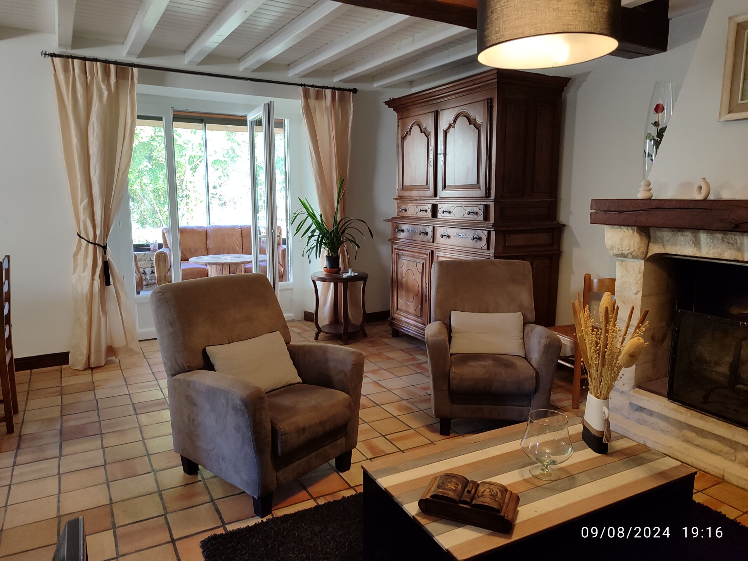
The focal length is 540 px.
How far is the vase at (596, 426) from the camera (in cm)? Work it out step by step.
Opposite edges: (596, 397), (596, 452)
Actual size ≈ 21.6 cm
Size in pixels = 452 − 397 = 55 px
Distance from the camera = focal length × actual size / size in pixels = 540 × 21.6 / 55 = 212.1 cm
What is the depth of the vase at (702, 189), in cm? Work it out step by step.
Opposite edges: (702, 177), (702, 199)
Actual size ≈ 11.6 cm
Size in pixels = 199 − 177 = 22 px
Distance from the camera = focal length × actual size / size in pixels = 540 × 11.6 / 22 = 284.7 cm
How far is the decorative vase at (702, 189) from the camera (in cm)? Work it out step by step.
Opposite edges: (702, 177), (702, 199)
Actual size ≈ 11.6 cm
Size in pixels = 199 − 177 = 22 px
Distance from the camera = focal length × actual size / size in pixels = 540 × 11.6 / 22 = 284.7 cm
